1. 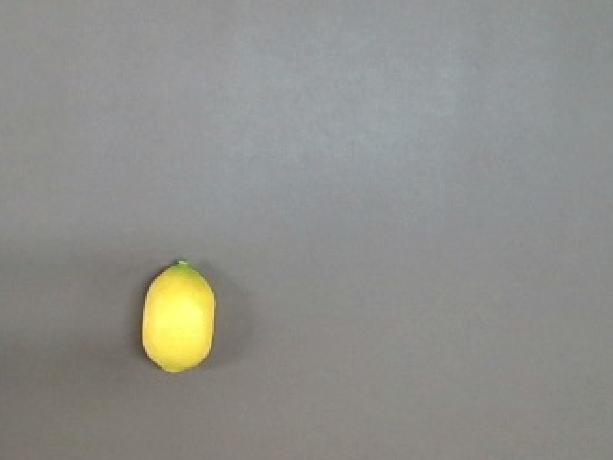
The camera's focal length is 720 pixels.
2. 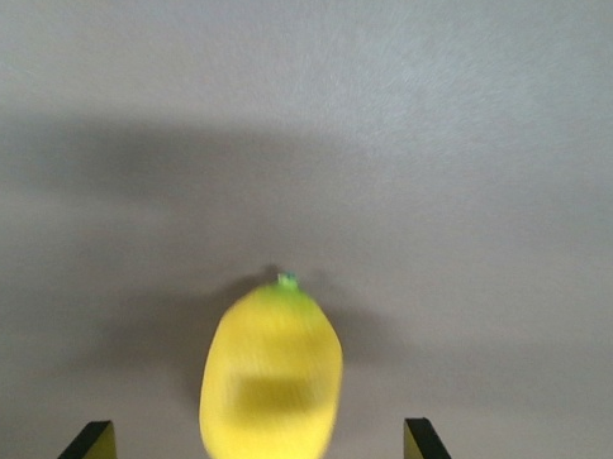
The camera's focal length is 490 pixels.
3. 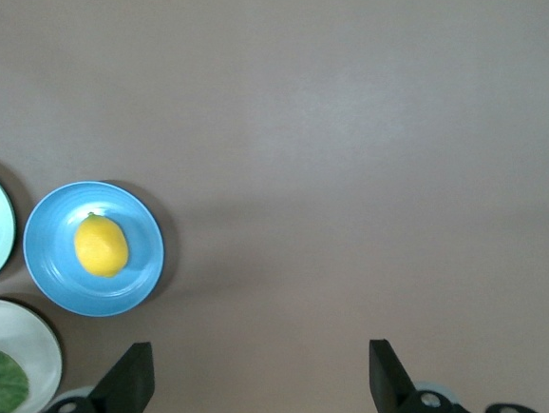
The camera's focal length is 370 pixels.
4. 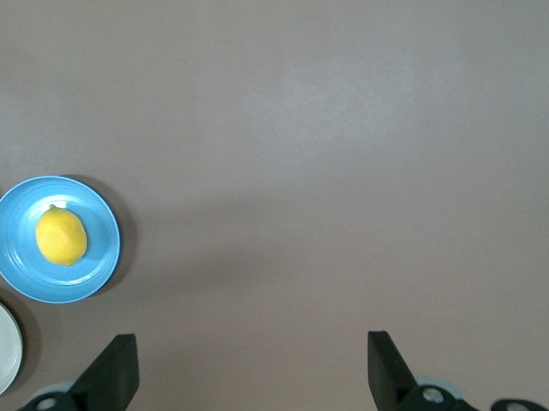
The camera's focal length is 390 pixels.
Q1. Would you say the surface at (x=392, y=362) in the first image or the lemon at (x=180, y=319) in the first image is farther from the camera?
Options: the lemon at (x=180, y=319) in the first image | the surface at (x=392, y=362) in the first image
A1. the surface at (x=392, y=362) in the first image

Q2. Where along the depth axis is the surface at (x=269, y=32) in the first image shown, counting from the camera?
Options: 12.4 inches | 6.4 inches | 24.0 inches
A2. 24.0 inches

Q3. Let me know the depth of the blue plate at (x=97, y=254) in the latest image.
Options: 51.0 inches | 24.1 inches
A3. 24.1 inches

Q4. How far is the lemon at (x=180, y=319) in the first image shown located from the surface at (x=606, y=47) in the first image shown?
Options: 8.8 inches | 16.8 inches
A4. 16.8 inches

